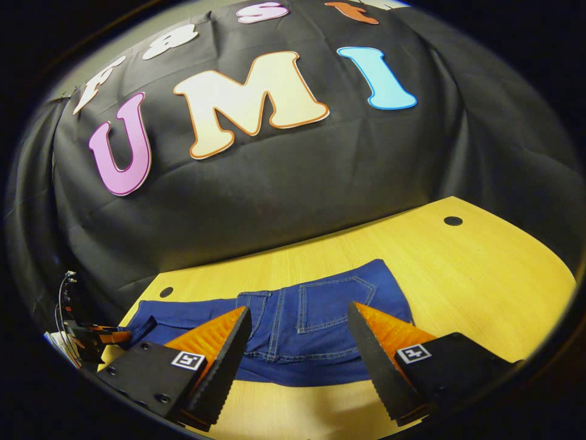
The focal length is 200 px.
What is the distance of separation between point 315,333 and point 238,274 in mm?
334

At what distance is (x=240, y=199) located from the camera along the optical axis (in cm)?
49.0

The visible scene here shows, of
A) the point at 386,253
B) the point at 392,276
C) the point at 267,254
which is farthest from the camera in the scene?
the point at 267,254

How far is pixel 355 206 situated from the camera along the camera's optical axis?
1.727 ft

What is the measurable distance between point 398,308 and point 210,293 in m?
0.439

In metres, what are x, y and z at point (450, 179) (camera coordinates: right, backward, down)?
(0.561, -0.513, -0.170)

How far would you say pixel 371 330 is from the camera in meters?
0.097

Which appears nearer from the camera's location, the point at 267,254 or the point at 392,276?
the point at 392,276

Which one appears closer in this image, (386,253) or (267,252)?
(386,253)

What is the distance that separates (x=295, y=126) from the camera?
42.8 cm

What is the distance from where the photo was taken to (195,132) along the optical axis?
0.406m

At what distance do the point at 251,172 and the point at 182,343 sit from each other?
44.2 centimetres

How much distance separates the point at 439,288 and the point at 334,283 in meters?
0.197

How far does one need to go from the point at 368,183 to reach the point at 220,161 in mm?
397

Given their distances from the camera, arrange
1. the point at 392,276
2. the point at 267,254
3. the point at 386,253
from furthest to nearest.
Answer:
the point at 267,254, the point at 386,253, the point at 392,276

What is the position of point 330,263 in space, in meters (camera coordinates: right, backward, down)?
(0.088, -0.443, 0.115)

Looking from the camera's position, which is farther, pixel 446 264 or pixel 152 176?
pixel 152 176

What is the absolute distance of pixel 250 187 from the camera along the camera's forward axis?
478 millimetres

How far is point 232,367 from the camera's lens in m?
0.079

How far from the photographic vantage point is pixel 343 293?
287 mm

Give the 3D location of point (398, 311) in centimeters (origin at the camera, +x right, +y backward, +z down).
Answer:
(13.7, -20.0, 13.5)

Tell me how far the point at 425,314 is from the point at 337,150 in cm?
44.9

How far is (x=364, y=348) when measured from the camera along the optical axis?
92 millimetres
